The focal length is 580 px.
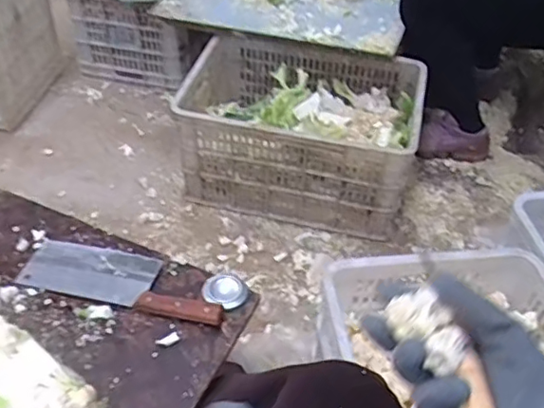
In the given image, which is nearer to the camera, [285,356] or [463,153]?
[285,356]

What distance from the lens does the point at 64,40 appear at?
1861mm

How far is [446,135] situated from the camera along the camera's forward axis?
5.356 feet

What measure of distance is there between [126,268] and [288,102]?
62.6 centimetres

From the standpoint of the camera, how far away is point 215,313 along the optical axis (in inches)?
31.98

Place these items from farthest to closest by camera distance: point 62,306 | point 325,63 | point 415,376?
1. point 325,63
2. point 62,306
3. point 415,376

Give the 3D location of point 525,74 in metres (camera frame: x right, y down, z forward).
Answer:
(0.941, -0.481, 2.166)

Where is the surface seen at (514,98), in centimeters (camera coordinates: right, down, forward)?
(83.6, -36.5, 201.3)

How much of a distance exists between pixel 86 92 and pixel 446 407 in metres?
1.658

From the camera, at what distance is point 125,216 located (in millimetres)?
1416

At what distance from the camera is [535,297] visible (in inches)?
37.33

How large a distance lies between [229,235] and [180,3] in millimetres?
638

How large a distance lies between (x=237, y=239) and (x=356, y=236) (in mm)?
284

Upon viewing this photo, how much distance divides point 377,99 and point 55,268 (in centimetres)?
94.6

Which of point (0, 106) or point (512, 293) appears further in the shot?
point (0, 106)

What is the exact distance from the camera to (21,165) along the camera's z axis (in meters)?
1.548

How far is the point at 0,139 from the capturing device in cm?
162.0

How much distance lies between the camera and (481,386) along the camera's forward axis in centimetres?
40.2

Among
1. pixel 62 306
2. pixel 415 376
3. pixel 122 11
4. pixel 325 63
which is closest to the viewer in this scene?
pixel 415 376

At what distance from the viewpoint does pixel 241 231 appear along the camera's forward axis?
4.557 feet

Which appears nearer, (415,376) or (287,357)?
(415,376)

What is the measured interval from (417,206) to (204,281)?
77.6 cm

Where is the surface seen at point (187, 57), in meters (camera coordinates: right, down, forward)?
(-0.252, -0.438, 1.740)
